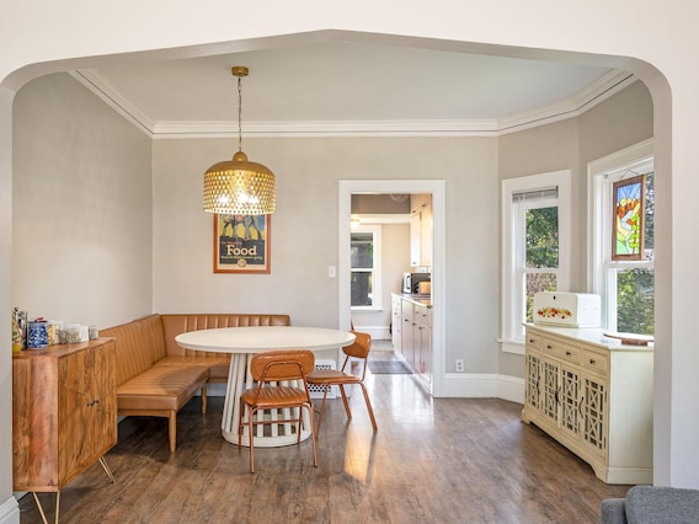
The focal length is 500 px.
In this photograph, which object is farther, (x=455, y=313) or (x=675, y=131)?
(x=455, y=313)

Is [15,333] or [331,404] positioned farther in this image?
[331,404]

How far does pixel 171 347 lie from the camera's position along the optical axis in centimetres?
460

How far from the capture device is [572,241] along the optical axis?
4250 mm

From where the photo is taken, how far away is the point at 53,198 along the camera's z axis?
10.1ft

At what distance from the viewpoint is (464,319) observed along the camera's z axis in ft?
16.0

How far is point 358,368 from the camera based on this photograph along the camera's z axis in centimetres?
621

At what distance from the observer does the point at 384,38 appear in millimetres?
2098

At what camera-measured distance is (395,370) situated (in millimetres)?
6120

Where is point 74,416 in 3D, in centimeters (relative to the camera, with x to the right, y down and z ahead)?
(-131, 74, 237)

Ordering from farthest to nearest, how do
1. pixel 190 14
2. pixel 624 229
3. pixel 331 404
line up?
1. pixel 331 404
2. pixel 624 229
3. pixel 190 14

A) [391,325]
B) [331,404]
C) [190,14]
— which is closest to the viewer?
[190,14]

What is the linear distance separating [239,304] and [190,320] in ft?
1.57

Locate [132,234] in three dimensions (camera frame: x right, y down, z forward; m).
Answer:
(-1.88, -0.24, 4.30)

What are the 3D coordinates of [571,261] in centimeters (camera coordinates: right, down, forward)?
(184, 0, 426)

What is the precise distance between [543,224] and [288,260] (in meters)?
2.36

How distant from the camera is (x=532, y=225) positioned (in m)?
4.67

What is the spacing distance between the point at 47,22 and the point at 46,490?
2.03 m

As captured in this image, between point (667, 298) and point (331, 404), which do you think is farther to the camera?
point (331, 404)

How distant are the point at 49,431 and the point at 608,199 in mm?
3912

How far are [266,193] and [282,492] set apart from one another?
1867mm

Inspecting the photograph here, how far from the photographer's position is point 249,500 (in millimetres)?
2672

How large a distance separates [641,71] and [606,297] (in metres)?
2.11
